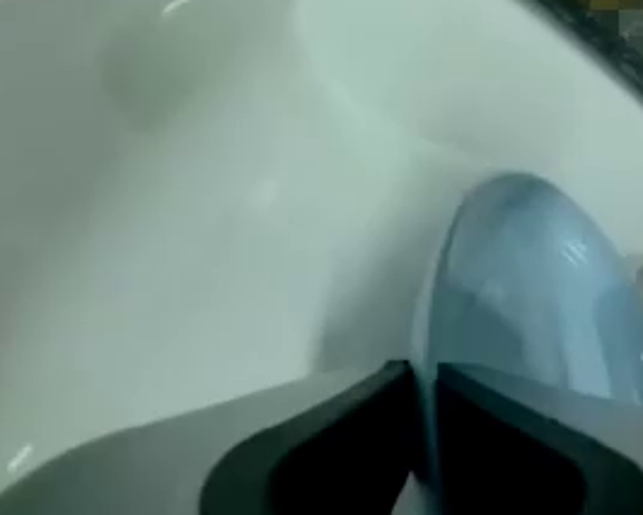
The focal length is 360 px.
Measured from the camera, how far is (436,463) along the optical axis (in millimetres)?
103

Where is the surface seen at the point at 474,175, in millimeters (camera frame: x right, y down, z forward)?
(96, -51, 212)

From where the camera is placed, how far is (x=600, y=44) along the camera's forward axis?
12.2 centimetres

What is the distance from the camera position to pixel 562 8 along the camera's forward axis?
117 millimetres

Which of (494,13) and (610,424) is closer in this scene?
(610,424)

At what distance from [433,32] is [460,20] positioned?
15 millimetres

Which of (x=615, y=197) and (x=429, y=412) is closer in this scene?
(x=429, y=412)

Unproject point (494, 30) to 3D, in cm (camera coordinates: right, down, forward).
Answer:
(8.1, -11.0, 14.1)

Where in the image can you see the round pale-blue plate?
[547,291]

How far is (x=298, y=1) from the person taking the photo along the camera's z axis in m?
0.159

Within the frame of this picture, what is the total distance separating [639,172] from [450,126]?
130 mm

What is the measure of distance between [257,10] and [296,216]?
0.350 ft

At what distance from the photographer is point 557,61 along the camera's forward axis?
0.141m

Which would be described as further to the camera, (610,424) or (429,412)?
(429,412)

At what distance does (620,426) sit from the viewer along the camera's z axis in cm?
5.8

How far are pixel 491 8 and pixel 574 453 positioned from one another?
0.582 feet

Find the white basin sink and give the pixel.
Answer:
(93, 160)

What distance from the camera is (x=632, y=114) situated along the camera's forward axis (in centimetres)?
14.6

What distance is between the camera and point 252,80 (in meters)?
0.172
